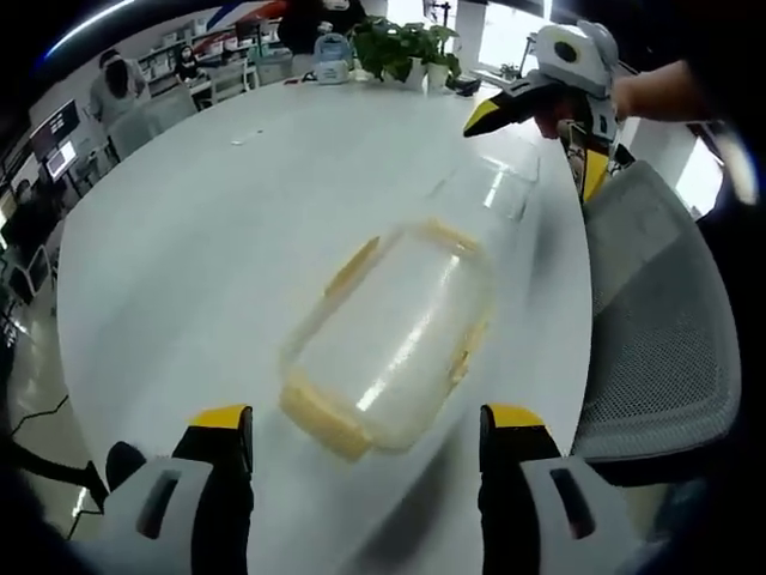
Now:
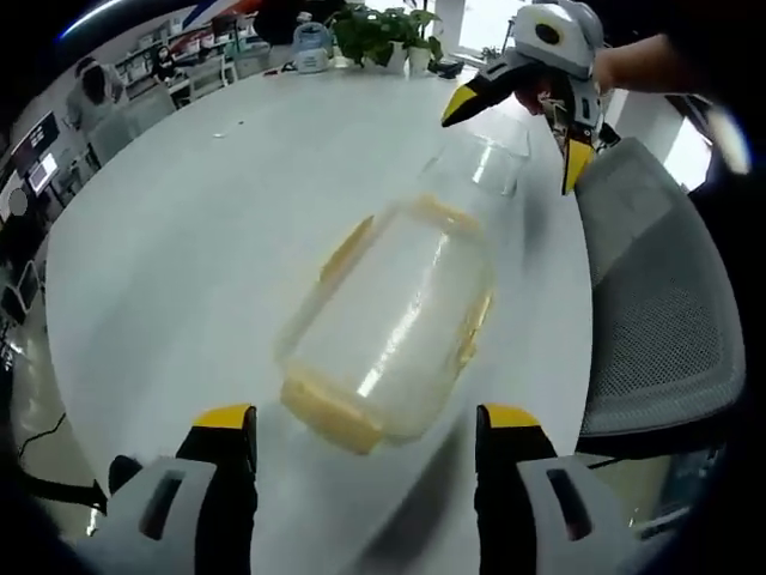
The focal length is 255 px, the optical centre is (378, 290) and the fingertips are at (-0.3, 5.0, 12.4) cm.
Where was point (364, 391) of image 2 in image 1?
[363, 405]
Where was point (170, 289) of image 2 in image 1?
[180, 290]
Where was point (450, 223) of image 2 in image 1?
[456, 246]
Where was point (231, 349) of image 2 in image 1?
[236, 352]
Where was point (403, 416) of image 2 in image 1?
[393, 430]
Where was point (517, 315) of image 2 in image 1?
[514, 339]
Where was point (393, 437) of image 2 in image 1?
[383, 449]
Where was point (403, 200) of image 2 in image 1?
[410, 223]
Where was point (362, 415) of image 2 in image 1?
[357, 426]
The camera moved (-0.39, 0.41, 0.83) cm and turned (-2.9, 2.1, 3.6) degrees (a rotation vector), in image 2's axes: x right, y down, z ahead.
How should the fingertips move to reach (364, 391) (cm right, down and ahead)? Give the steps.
In image 1: (363, 405)
Lens distortion: small
Corrected for the turn = (363, 405) rotated by (2.9, -2.1, -3.6) degrees = (361, 391)
Shift in x = 361 − 364 = -3 px, too small to triangulate
Depth ≈ 14.8 cm
Right of the camera ≈ -0.9 cm
Down from the camera ≈ 6.2 cm
From the fingertips = (right, down, depth) − fingertips = (-0.9, 6.2, 14.8) − (-0.3, 5.0, 12.4) = (-0.6, 1.2, 2.4) cm
Is that point where the fingertips would close? no
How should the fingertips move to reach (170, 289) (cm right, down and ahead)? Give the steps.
In image 1: (180, 290)
Lens distortion: too large to triangulate
Depth ≈ 17.5 cm
Right of the camera ≈ -19.0 cm
Down from the camera ≈ -0.1 cm
From the fingertips = (right, down, depth) − fingertips = (-19.0, -0.1, 17.5) − (-0.3, 5.0, 12.4) = (-18.7, -5.1, 5.1) cm
Is that point where the fingertips would close? no
